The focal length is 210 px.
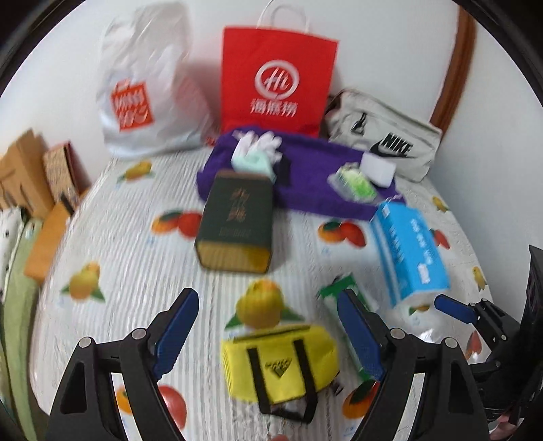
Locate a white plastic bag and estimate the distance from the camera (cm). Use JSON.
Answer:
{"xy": [146, 91], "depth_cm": 24.6}

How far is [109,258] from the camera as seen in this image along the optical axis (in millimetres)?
231

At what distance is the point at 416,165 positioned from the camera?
1.429ft

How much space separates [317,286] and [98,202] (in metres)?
0.399

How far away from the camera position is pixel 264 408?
0.137 meters

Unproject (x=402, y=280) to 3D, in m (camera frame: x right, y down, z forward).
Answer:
(0.176, 0.058, 0.227)

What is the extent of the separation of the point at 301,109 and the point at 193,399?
0.520 metres

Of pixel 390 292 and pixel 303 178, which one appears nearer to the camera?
pixel 390 292

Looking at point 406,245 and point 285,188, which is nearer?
point 406,245

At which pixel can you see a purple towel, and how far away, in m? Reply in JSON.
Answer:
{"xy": [312, 176], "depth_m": 0.386}

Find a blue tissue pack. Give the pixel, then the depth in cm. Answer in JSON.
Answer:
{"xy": [407, 251], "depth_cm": 23.3}

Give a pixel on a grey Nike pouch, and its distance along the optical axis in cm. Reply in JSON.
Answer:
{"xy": [383, 139], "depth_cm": 41.1}

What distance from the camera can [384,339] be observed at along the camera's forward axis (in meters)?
0.067

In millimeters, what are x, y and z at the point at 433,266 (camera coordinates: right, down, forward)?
(227, 42, 217)

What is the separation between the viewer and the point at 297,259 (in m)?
0.274

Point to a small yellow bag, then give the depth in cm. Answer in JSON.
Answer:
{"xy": [282, 362], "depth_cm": 17.3}

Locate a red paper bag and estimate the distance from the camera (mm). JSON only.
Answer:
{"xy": [277, 73], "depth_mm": 323}

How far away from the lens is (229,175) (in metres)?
0.264

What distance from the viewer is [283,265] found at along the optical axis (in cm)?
26.5

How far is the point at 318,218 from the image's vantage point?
324mm

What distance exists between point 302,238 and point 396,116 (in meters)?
0.419

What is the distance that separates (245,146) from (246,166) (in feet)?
0.265

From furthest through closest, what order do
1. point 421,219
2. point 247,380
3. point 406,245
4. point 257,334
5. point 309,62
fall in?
point 309,62
point 421,219
point 406,245
point 257,334
point 247,380
